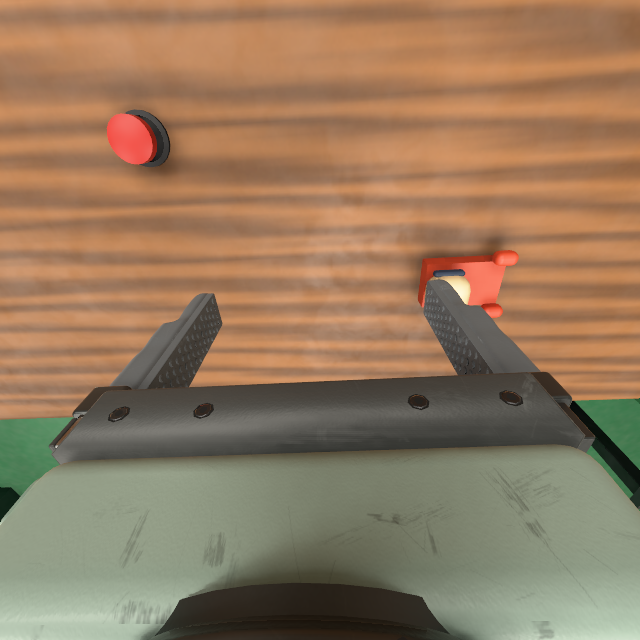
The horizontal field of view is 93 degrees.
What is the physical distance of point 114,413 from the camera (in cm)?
7.3

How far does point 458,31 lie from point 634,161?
201 millimetres

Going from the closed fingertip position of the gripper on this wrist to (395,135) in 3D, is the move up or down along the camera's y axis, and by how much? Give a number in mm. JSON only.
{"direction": "up", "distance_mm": 154}

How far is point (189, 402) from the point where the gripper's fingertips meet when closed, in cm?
9.9

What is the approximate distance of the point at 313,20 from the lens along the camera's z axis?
0.229 m

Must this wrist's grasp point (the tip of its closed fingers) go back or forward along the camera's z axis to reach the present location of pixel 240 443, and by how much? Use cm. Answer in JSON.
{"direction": "back", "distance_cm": 10.0}

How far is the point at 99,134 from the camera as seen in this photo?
269mm

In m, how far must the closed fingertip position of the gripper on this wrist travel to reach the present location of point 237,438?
0.106

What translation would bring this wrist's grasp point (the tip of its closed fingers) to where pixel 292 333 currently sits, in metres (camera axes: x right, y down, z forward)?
(-0.034, 0.026, 0.215)

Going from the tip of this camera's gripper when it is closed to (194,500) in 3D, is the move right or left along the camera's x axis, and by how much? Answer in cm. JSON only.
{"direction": "left", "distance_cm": 2.2}

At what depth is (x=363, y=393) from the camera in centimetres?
7.3

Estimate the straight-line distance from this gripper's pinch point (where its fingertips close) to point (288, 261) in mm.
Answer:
178

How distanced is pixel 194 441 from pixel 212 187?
28.4 cm

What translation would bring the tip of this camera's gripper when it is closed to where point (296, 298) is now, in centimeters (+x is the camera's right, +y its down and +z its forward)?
(-2.7, -1.6, 18.9)

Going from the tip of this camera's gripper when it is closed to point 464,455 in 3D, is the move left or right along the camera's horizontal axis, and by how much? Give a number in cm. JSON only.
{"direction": "right", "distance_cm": 2.7}

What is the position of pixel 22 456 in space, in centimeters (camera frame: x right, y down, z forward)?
(-186.9, 85.8, 190.5)

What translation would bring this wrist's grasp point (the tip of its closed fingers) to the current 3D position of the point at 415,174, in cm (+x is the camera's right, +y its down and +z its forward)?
(8.9, -12.7, 12.0)

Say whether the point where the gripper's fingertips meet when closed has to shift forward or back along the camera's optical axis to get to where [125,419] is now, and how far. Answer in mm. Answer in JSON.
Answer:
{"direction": "back", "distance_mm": 92}

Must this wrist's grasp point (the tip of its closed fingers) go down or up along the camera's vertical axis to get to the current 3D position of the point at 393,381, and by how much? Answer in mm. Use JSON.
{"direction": "down", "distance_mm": 25}

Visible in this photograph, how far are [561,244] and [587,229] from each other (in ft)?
0.083
